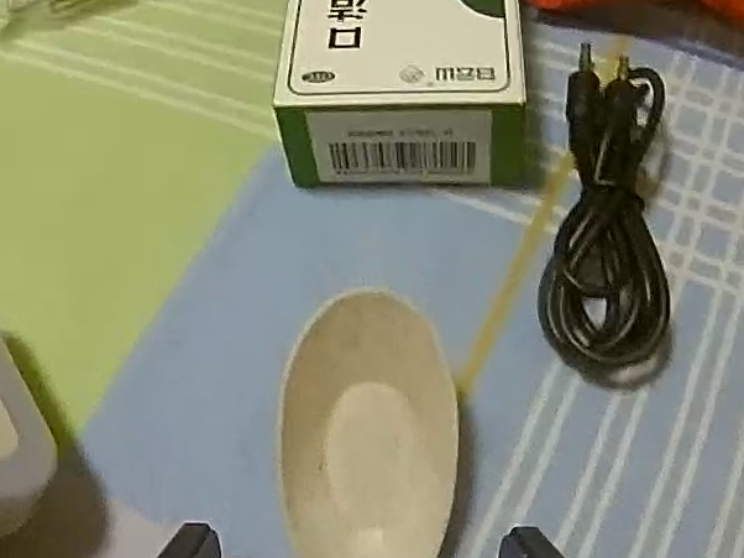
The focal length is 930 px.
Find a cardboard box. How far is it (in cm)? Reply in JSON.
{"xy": [405, 52], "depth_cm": 20.4}
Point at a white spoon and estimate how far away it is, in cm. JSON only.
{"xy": [371, 394], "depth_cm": 18.2}
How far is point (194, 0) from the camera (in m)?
0.266
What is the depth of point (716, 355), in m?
0.191
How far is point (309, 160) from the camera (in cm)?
21.6
